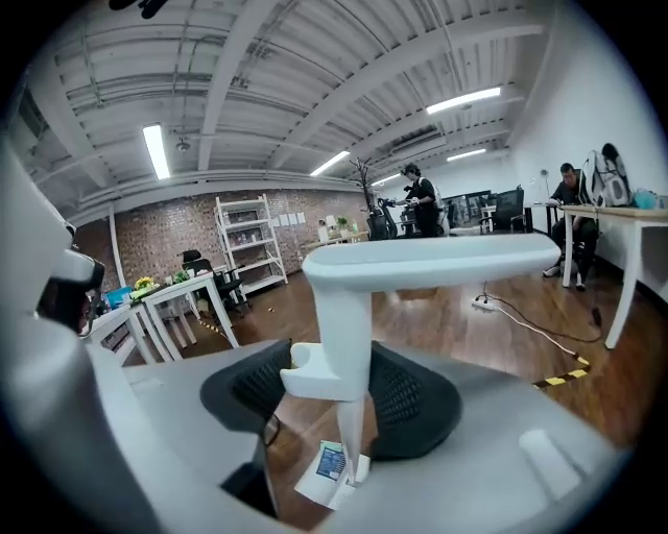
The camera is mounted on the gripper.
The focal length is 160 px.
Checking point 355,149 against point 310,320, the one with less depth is point 310,320.
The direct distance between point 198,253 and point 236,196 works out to one hundred seventy-four centimetres.
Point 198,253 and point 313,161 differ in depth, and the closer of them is point 198,253.
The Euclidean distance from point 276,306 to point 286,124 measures three hundred nineteen centimetres.
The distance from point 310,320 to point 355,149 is four hundred seventeen centimetres.
